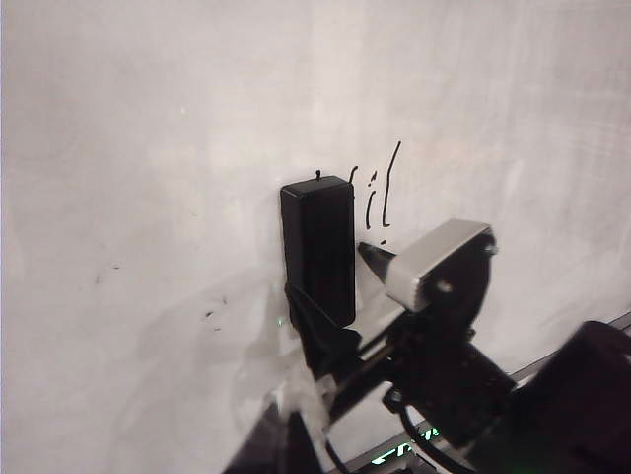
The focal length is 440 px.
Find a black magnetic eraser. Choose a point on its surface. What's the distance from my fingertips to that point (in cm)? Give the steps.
Where the fingertips would meet: pixel (283, 412), depth ≈ 21.8 cm
Black magnetic eraser: pixel (316, 206), depth ≈ 31.1 cm
Forward = object depth − fingertip depth = 31.1 − 21.8 = 9.3 cm
Right of the fingertips ≈ 1.5 cm
Down from the fingertips ≈ -10.7 cm
Distance = √(forward² + right² + down²) = √(9.3² + 1.5² + (-10.7)²) = 14.3 cm
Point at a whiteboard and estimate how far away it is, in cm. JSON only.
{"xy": [161, 120], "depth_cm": 26.7}
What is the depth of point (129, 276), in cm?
28.9
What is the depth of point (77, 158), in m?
0.25
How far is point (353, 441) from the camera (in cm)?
48.1
